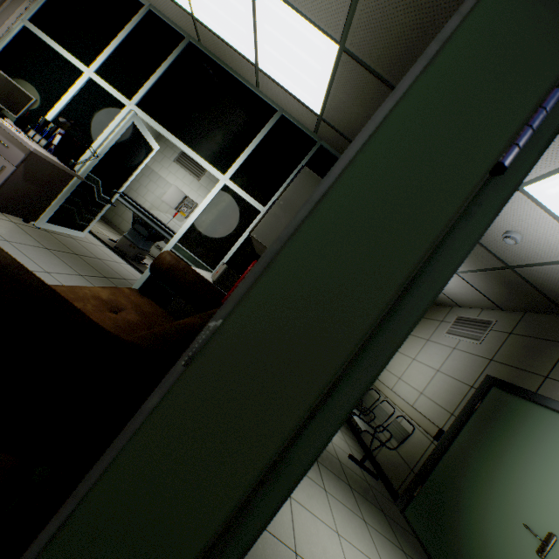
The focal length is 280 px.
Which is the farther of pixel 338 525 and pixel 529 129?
pixel 338 525

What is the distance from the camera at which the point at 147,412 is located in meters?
0.50

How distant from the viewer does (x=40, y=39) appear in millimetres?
3768

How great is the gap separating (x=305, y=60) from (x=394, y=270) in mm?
3275

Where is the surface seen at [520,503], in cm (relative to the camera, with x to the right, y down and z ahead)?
(230, 214, 268)

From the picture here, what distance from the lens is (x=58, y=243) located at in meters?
3.67

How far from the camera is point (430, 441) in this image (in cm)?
403

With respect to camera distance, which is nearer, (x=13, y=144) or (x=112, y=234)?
(x=13, y=144)

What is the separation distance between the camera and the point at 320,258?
462 millimetres

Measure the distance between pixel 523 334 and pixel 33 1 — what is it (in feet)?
26.2

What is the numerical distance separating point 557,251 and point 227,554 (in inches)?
147

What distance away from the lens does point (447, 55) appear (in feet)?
1.60

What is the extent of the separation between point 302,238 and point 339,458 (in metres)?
4.33

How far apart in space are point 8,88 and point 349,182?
507cm

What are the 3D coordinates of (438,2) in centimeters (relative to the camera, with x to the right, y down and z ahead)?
(100, -175, 176)

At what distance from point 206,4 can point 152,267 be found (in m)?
3.12

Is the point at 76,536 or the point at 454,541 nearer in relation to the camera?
the point at 76,536

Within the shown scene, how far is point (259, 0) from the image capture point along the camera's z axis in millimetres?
2619

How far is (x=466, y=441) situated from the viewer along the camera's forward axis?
354 cm

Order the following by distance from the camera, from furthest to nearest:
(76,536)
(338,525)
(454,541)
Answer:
(454,541) → (338,525) → (76,536)

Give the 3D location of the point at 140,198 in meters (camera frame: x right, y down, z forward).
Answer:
(-3.64, -2.11, 7.30)

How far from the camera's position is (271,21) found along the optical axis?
2.73 metres

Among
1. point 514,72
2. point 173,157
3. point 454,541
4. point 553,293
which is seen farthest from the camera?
point 173,157
